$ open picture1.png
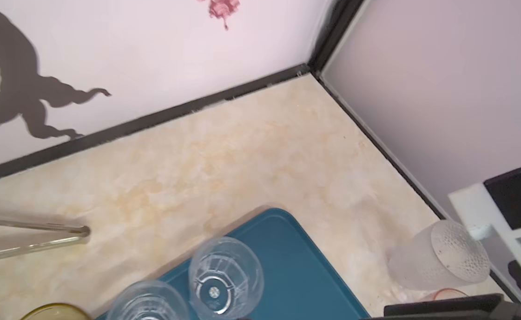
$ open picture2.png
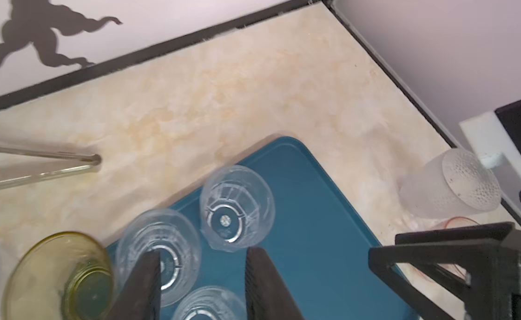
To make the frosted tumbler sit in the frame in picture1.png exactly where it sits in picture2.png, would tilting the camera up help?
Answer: no
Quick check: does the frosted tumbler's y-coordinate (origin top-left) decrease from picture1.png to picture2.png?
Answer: yes
